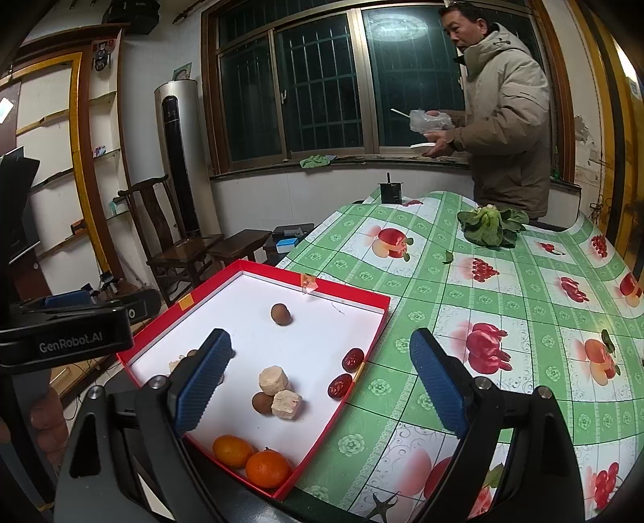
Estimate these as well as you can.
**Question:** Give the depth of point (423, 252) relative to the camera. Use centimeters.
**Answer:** Approximately 44.3 centimeters.

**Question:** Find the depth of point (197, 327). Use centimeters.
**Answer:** Approximately 29.6 centimeters.

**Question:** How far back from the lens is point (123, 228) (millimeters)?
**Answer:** Approximately 1429 millimeters.

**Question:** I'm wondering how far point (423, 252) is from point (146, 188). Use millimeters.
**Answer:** Approximately 1599 millimeters.

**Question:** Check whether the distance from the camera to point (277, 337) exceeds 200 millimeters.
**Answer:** Yes.

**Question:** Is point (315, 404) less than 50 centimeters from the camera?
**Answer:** Yes.

